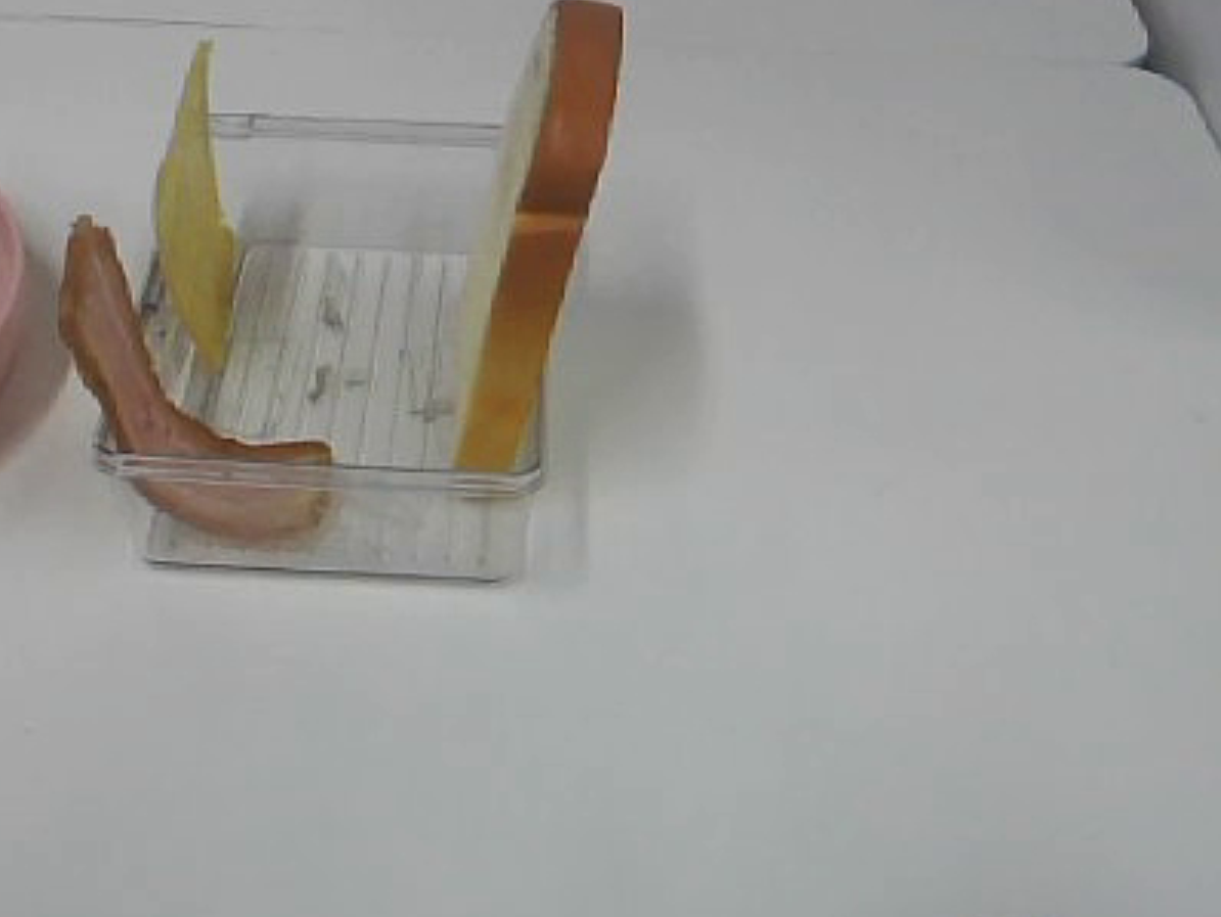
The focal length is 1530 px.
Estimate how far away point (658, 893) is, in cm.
40.9
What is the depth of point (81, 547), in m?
0.49
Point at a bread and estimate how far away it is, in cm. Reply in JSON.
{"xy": [569, 90], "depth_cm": 42.5}
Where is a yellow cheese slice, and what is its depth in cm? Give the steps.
Pixel: (191, 234)
Endpoints: (180, 102), (209, 367)
Size in the image = √((209 − 180)² + (367 − 102)²) = 267 px
Real size ≈ 8.7 cm
Distance = focal length × real size / size in the image = 1530 × 8.7 / 267 = 49.9 cm
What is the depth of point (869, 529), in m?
0.50
